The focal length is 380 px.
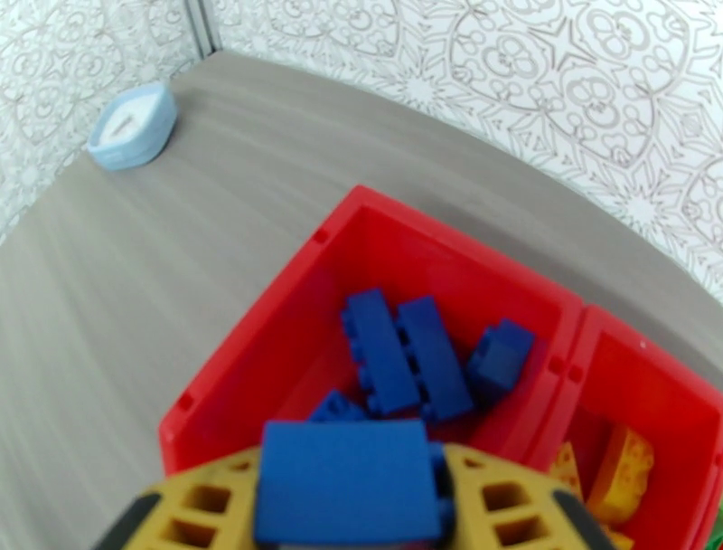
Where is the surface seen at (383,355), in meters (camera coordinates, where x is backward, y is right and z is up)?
(-0.182, 0.012, -0.038)

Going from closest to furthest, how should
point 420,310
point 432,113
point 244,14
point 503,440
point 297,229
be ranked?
point 503,440, point 420,310, point 297,229, point 432,113, point 244,14

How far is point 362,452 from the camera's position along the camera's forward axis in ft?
0.26

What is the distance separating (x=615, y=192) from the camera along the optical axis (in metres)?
0.27

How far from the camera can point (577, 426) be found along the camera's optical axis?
0.602ft

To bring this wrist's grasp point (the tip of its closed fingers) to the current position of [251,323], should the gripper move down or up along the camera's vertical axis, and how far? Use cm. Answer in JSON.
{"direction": "up", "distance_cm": 3.1}

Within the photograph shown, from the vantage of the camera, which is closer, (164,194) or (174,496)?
(174,496)

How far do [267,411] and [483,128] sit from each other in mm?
303

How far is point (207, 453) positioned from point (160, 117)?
1.009ft

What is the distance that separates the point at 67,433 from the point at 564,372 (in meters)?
0.31

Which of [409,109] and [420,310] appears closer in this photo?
[420,310]

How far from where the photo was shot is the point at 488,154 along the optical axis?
29.9 centimetres

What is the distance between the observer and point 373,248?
194mm

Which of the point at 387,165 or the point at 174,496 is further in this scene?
the point at 387,165

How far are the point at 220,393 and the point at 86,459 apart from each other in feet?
0.53

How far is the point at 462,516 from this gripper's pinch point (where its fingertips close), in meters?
0.03

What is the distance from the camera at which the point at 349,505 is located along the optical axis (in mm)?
67

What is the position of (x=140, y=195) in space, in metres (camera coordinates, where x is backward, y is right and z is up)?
(-0.294, -0.199, 0.074)

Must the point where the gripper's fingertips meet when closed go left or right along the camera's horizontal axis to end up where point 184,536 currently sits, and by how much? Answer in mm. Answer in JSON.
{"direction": "left", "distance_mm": 40}

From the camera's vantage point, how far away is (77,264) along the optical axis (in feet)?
0.86

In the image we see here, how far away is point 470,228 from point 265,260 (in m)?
0.14

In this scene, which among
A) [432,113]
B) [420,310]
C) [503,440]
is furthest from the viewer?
[432,113]

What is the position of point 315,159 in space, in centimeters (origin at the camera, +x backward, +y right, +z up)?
(-30.1, -3.6, 9.6)

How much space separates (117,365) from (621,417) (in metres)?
0.33

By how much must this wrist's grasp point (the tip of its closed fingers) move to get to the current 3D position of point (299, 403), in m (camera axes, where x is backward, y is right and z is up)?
(-0.113, -0.036, -0.022)

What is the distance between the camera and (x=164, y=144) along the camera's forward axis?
32.9 centimetres

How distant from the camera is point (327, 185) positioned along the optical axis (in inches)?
11.22
